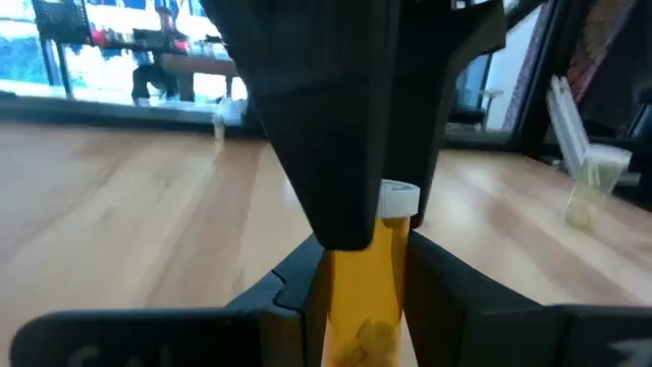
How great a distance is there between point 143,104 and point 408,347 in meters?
0.43

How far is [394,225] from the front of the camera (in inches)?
3.43

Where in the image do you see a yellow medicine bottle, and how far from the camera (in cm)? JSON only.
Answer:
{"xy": [369, 296], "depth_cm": 8.7}

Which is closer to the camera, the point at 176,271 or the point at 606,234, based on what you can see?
the point at 176,271

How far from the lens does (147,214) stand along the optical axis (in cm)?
21.5

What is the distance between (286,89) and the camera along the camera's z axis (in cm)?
6.2

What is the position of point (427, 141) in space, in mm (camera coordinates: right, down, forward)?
(30, -14, 103)

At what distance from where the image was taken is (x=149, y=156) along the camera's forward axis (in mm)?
314

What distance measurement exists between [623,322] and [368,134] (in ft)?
0.14

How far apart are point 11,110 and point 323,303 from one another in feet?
1.54

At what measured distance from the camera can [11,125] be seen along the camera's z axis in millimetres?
353

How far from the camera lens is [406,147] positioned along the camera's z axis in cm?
10.5

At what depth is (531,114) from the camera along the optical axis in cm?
44.6

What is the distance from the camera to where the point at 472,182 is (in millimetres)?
340

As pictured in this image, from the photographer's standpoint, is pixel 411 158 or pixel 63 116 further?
pixel 63 116

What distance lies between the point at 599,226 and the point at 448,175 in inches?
5.29

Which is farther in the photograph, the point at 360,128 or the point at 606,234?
the point at 606,234

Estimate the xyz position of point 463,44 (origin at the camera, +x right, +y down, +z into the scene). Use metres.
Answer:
(0.042, -0.044, 0.102)
